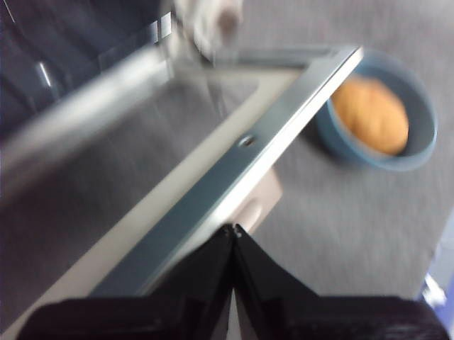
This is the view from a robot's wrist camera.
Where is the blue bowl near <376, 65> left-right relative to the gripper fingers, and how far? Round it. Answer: Should be 6 inches to the right.
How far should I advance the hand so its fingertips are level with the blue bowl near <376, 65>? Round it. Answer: Around 10 inches to go.
